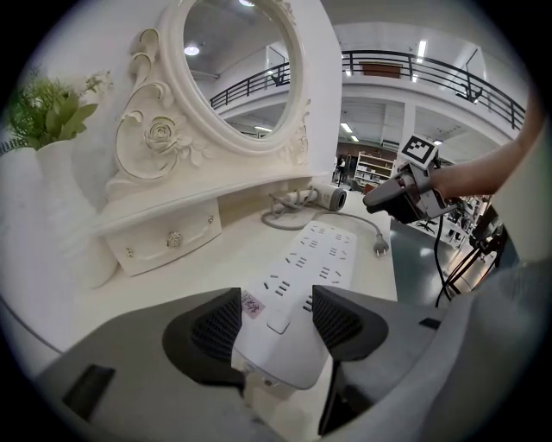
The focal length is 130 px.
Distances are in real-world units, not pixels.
the point at (241,261) distance from the point at (333,118) - 112.1 cm
lens-to-point at (242,318) distance - 10.5 cm
depth at the point at (333,118) - 77.5 cm
farther item, the point at (194,227) vs the point at (296,276) - the point at (194,227)
the point at (356,229) ↔ the point at (241,104) distance - 518.2 cm
